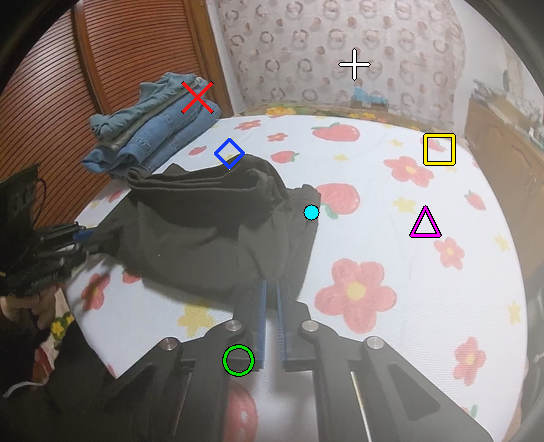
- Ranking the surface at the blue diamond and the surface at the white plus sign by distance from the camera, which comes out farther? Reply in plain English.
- My answer is the surface at the white plus sign.
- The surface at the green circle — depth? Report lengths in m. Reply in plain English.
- Its depth is about 0.067 m.
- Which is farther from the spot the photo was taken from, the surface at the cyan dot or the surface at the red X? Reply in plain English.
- The surface at the red X, by depth.
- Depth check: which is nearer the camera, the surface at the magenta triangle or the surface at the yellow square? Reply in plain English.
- The closer one is the surface at the magenta triangle.
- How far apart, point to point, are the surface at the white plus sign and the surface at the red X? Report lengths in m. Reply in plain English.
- I get 1.731 m.
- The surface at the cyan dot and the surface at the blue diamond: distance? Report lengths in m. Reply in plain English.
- They're about 0.194 m apart.
